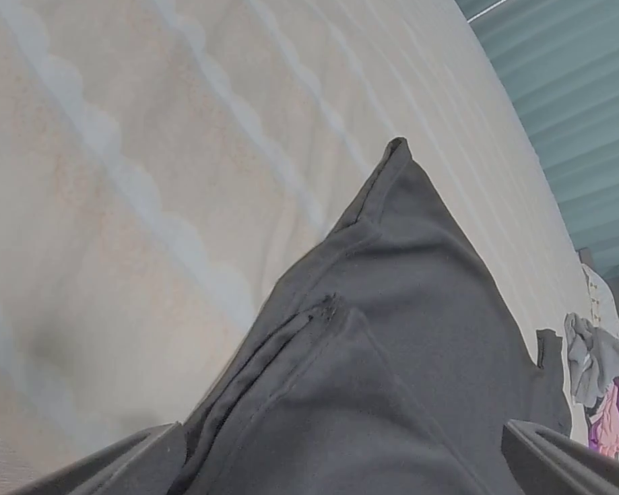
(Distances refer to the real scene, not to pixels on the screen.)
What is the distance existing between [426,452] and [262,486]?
0.123 m

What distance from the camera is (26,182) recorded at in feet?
0.355

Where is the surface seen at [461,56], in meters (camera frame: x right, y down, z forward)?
(0.326, -0.428, 0.680)

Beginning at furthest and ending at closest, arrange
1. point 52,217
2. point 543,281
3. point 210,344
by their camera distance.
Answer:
point 543,281 > point 210,344 > point 52,217

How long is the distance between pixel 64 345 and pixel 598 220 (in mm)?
2099

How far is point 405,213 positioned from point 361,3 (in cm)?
28.4

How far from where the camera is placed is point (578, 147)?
1342 mm

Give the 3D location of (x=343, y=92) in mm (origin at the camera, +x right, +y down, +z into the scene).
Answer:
(26, -126, 272)

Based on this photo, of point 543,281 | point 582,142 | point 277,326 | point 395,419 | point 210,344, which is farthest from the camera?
point 582,142

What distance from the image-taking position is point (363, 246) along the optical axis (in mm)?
218

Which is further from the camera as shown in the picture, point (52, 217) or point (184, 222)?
point (184, 222)

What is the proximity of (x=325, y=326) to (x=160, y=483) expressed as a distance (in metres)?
0.111

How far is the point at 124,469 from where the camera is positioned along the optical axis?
66 millimetres

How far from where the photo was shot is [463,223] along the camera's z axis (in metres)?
0.362

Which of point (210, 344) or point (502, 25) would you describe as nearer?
point (210, 344)

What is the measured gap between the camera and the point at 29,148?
0.111 m

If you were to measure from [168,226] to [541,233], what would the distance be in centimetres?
84.5

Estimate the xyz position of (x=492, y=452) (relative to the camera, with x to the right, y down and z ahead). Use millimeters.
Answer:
(165, 189, 265)

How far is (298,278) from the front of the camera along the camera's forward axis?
0.183 meters

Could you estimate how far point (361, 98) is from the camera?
289 mm

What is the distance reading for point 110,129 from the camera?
0.442 ft

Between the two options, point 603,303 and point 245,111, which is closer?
point 245,111

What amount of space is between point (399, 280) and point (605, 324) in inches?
54.62
